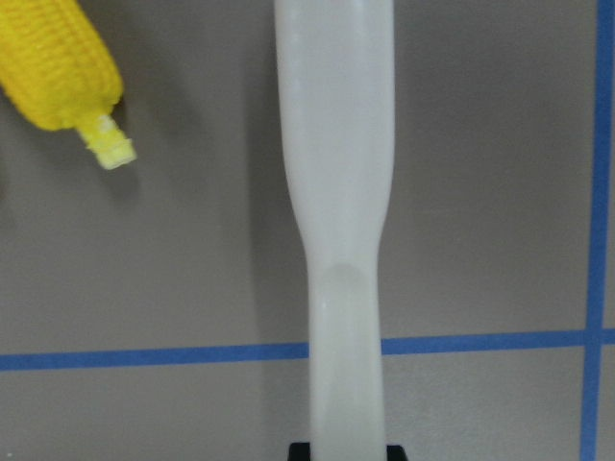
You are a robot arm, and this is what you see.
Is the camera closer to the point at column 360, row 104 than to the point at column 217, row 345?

Yes

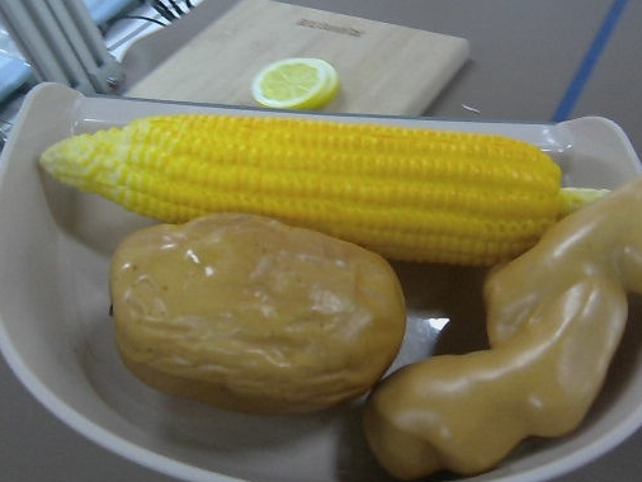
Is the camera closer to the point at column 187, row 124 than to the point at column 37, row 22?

Yes

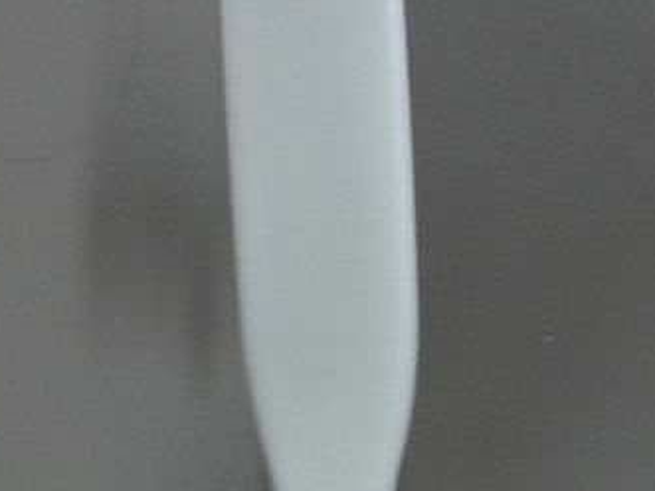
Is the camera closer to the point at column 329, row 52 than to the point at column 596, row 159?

Yes

